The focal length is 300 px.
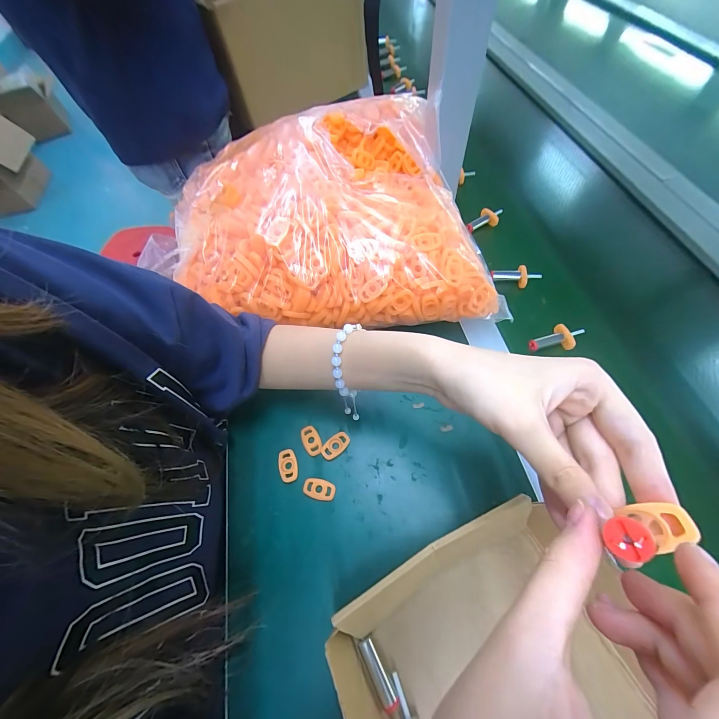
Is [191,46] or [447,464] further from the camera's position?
[191,46]

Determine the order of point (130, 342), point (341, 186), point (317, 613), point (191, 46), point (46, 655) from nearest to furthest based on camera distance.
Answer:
1. point (46, 655)
2. point (130, 342)
3. point (317, 613)
4. point (341, 186)
5. point (191, 46)

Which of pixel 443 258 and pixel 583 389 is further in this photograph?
pixel 443 258

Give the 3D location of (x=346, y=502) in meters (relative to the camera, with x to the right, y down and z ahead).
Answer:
(-0.013, 0.143, 0.304)

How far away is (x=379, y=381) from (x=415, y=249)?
150 mm

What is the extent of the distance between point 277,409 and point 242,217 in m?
0.206

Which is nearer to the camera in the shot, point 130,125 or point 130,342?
point 130,342

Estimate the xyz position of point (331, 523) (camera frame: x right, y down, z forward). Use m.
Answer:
(-0.028, 0.160, 0.297)

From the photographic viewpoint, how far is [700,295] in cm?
70.8

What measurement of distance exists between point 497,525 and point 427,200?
12.60 inches

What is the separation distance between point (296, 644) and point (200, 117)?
2.292 ft

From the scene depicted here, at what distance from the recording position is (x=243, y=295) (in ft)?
1.027

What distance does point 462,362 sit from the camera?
0.186 metres

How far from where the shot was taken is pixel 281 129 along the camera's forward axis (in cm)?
35.5

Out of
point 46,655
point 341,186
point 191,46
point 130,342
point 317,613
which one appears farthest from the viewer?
point 191,46

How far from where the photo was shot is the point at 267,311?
33.2cm

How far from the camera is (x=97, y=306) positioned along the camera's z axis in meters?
0.189

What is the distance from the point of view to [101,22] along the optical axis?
388 mm

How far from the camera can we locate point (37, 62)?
165.9cm

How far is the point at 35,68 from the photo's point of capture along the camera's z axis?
1.688 metres

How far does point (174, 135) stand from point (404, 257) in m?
0.468

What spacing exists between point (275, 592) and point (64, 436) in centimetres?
22.9

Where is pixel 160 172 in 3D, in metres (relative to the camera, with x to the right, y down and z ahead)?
(-0.342, -0.321, 0.523)
